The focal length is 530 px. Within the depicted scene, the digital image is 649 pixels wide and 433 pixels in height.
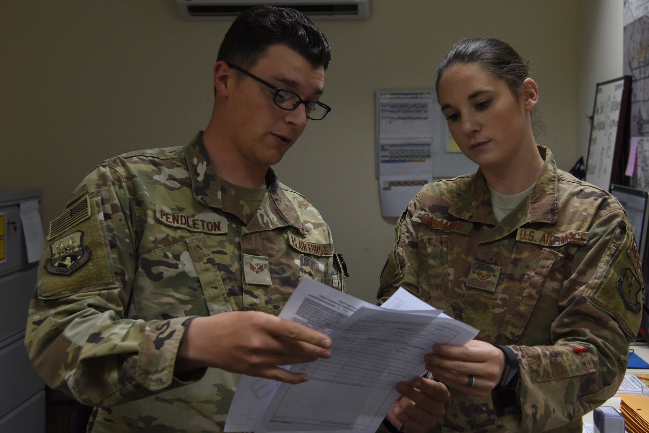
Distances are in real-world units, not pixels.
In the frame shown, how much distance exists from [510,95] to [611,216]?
1.21ft

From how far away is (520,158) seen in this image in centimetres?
133

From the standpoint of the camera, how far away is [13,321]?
2457mm

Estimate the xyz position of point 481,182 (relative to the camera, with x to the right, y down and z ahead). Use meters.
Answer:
(0.42, -0.09, 1.41)

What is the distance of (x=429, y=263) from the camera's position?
1.38 metres

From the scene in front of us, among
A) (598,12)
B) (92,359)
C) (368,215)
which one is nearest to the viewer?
(92,359)

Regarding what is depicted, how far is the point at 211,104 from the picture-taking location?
10.00 ft

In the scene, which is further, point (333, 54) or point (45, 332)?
point (333, 54)

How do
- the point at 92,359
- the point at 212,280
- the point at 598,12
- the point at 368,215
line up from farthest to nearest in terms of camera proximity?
the point at 368,215 → the point at 598,12 → the point at 212,280 → the point at 92,359

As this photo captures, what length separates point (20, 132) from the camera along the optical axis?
10.0 feet

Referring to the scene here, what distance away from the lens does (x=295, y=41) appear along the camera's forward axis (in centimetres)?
123

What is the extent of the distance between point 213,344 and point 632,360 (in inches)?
63.7

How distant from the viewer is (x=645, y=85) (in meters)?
2.00

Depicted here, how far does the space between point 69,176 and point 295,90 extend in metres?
2.33

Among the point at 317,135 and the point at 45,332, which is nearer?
the point at 45,332

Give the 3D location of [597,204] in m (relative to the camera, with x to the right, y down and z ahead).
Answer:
(0.63, -0.03, 1.22)

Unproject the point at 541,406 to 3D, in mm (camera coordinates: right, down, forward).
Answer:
(437, 383, 1062)

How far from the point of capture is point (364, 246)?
10.2ft

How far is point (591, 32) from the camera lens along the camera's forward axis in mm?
2717

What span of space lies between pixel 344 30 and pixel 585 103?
1385 mm

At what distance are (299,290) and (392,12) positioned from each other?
104 inches

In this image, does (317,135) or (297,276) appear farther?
(317,135)

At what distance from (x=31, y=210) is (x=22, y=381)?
84cm
